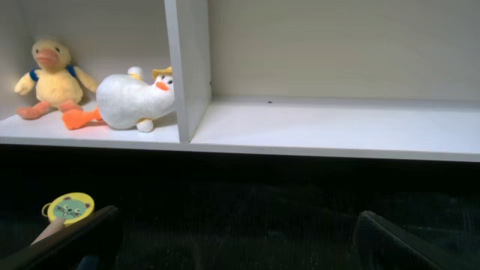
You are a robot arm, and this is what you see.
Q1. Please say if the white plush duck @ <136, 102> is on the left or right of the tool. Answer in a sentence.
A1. From the hand's current position, the white plush duck @ <136, 102> is to the left.

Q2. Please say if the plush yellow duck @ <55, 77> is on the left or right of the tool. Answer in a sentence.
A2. From the hand's current position, the plush yellow duck @ <55, 77> is to the left.

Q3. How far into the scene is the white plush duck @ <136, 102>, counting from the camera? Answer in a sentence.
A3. In this image, the depth of the white plush duck @ <136, 102> is roughly 32.1 cm.

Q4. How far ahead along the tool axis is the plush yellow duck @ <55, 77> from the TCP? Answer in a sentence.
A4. In the pointing direction, the distance still to close between the jaws and the plush yellow duck @ <55, 77> is 30.9 cm.

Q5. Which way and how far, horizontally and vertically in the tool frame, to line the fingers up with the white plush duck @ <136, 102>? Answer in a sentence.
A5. The in-plane displacement from the gripper axis to the white plush duck @ <136, 102> amounts to 13.9 cm left and 3.8 cm down.

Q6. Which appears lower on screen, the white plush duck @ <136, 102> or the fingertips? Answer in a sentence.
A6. The fingertips are lower in the 2D image.

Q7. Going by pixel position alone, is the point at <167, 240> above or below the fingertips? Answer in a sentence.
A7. In the frame, the point at <167, 240> is below the fingertips.

